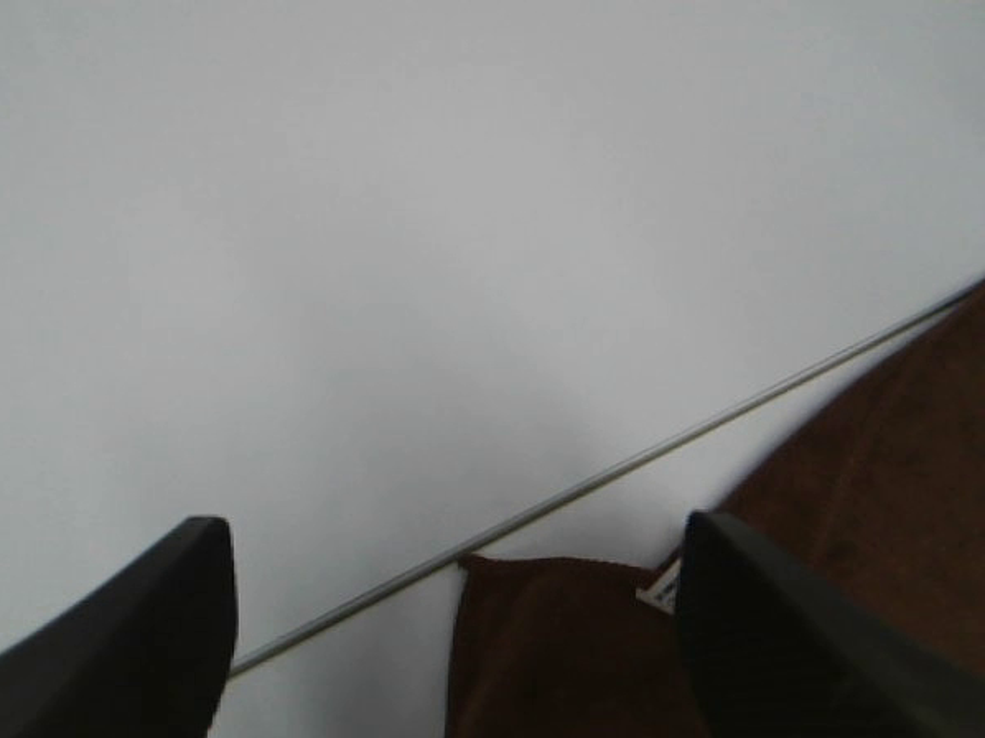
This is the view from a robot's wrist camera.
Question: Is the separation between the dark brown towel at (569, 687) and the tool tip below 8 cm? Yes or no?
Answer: no

